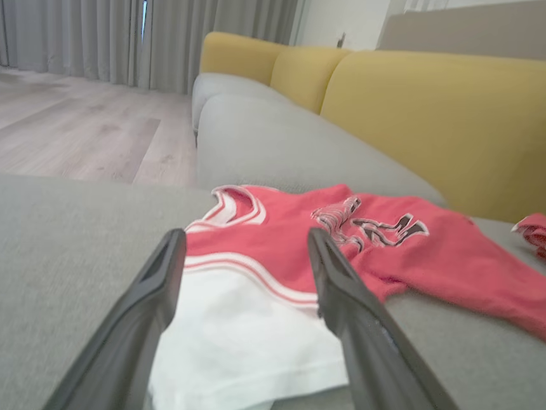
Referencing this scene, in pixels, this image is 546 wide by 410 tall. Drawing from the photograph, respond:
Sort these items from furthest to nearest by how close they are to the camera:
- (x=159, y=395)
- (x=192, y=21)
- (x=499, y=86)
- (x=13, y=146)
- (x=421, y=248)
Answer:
(x=192, y=21) → (x=13, y=146) → (x=499, y=86) → (x=421, y=248) → (x=159, y=395)

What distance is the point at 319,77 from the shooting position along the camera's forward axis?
170.3 centimetres

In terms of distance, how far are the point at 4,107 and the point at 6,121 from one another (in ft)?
1.123

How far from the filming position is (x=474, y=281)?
32.2 centimetres

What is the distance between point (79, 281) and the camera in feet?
0.699

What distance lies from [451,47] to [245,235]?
1462mm

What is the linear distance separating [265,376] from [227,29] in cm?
364.9

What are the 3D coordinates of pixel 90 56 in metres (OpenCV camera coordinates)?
(-1.863, -1.521, 3.027)

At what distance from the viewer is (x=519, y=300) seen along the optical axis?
30.7 cm

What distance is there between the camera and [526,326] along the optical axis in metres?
0.277

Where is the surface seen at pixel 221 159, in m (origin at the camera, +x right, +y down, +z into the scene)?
(-0.118, -0.104, 0.714)

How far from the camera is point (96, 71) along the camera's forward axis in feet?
10.158

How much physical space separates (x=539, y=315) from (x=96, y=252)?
402 mm

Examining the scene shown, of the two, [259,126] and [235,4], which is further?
[235,4]

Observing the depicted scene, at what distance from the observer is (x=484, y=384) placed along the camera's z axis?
0.219 meters

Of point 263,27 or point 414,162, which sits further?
point 263,27

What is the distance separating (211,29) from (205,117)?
2.488m

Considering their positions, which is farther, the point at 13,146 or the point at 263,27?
the point at 263,27

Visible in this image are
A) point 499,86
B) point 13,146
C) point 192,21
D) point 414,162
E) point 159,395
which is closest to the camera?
point 159,395

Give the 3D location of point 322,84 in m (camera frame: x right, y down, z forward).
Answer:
(0.261, -0.633, 1.685)

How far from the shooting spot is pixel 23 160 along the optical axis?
1172 millimetres

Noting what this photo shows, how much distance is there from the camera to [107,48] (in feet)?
9.942

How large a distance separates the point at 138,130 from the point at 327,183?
1.565 metres
